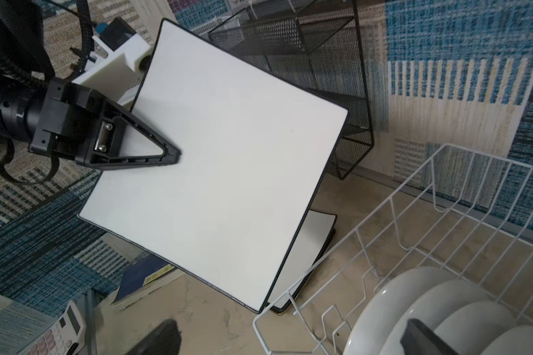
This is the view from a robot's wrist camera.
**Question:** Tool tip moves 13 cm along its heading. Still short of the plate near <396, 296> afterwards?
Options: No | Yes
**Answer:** No

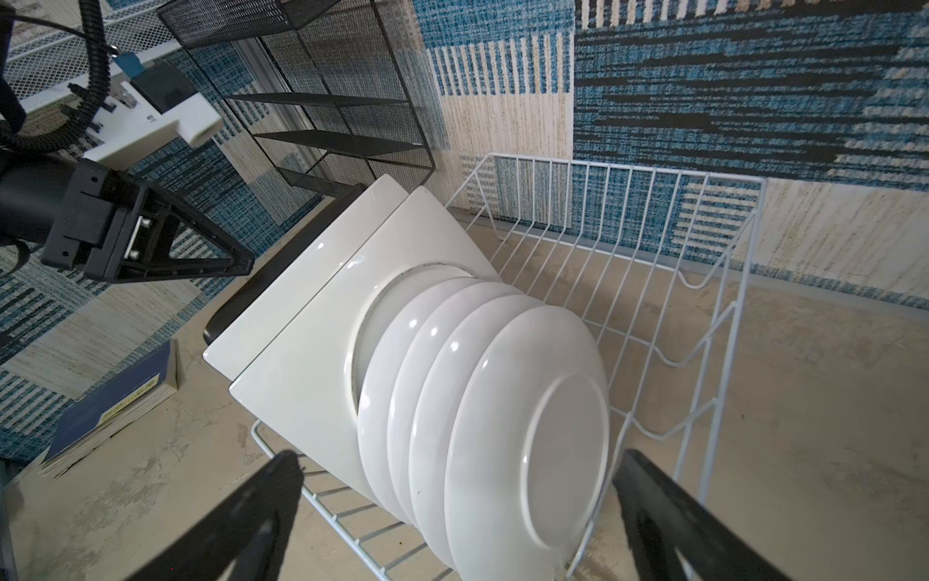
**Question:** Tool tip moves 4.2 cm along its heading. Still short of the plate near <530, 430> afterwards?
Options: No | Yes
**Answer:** Yes

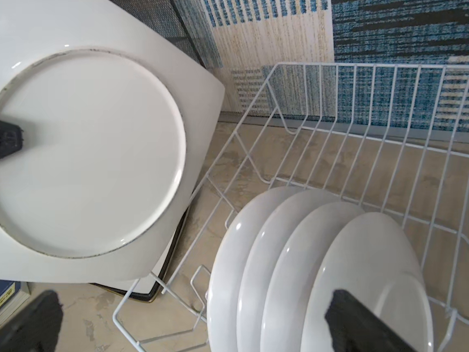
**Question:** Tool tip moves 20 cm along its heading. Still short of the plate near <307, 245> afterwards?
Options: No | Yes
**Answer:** No

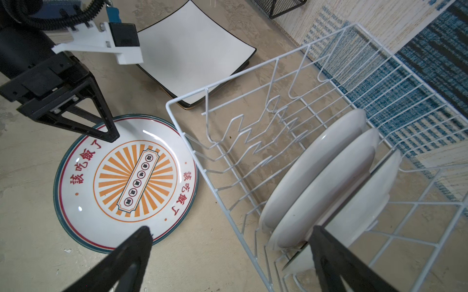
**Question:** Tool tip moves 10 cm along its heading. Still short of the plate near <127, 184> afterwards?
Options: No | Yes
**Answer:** Yes

